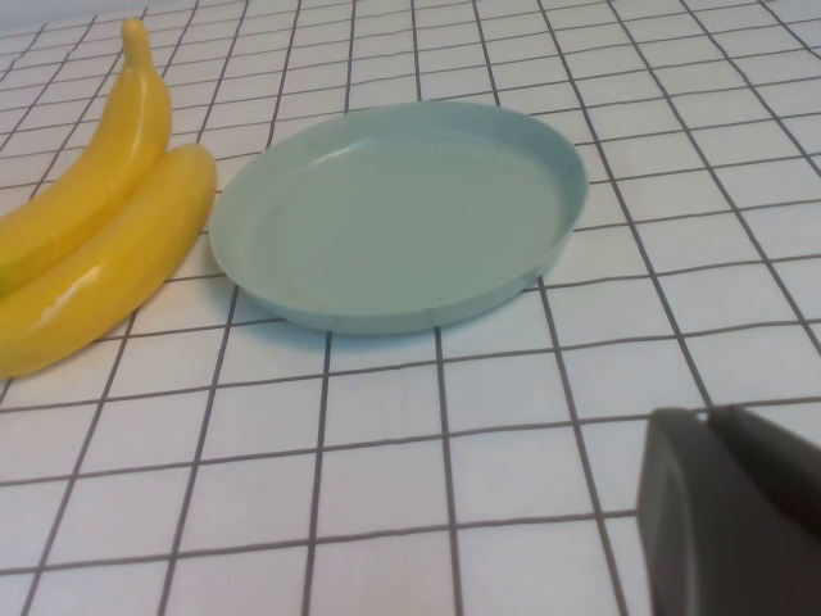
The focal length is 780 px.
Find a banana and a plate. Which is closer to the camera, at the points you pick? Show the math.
Banana: at (90, 291), depth ≈ 34.4 cm
Plate: at (394, 218), depth ≈ 40.2 cm
Compare the depths: 34.4 < 40.2
Answer: banana
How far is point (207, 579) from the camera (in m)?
0.26
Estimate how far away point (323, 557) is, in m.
0.26
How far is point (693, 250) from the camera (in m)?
0.36
